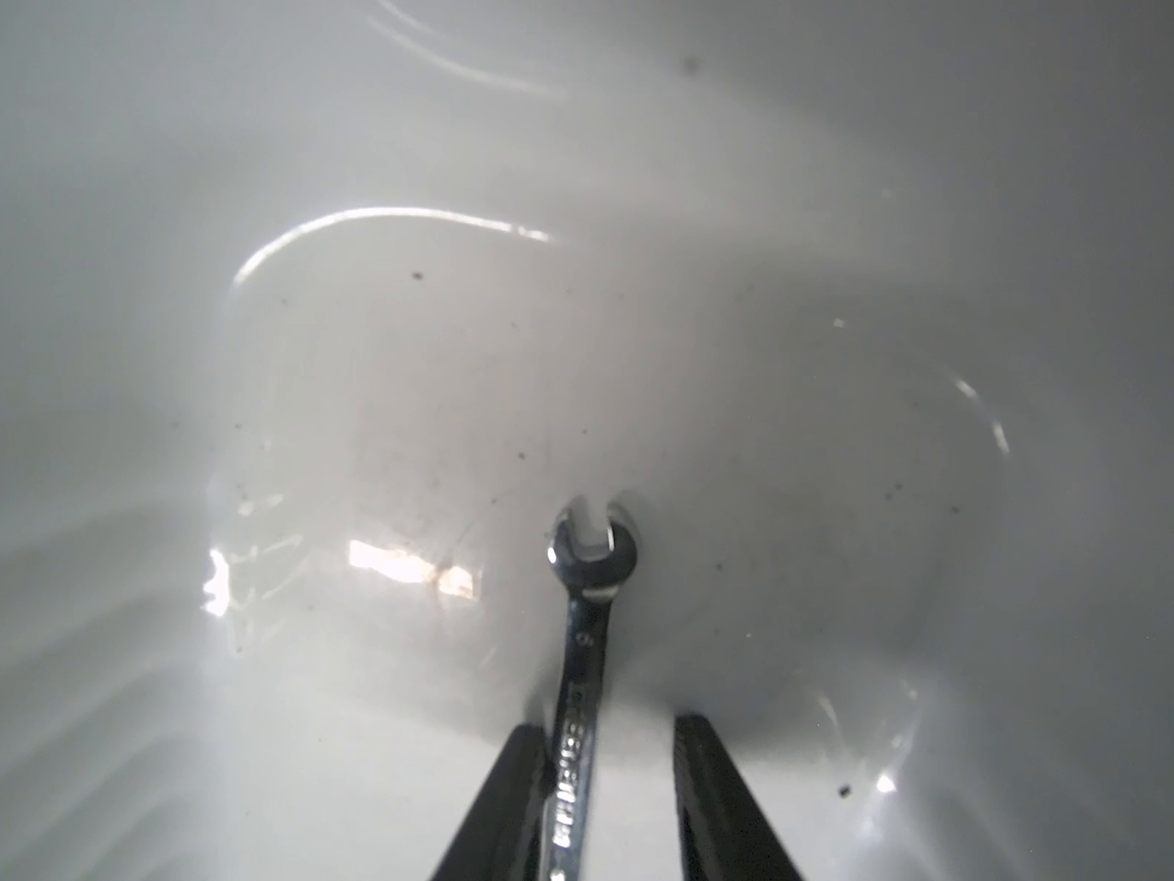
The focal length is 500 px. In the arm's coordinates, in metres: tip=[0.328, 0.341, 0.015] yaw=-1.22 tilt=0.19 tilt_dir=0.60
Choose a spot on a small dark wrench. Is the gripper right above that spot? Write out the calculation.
Small dark wrench: at (593, 576)
Where the gripper would land: (595, 733)
Gap right in the picture ≈ -0.001 m
Gap up in the picture ≈ 0.032 m
Picture right, in the arm's axes = (cos(yaw), sin(yaw)) = (cos(-1.22), sin(-1.22)) = (0.344, -0.939)
Picture up, in the arm's axes = (-sin(yaw), cos(yaw)) = (0.939, 0.344)
Move = gap right × picture right + gap up × picture up = -0.001 × (0.344, -0.939) + 0.032 × (0.939, 0.344) = (0.030, 0.012) m
New position = tip + move = (0.328, 0.341) + (0.030, 0.012) = (0.358, 0.353) m
Distance to move = √(0.030² + 0.012²) = 0.032 m
Lined up (within 0.02 m)? 0.032 ≥ 0.02, so no
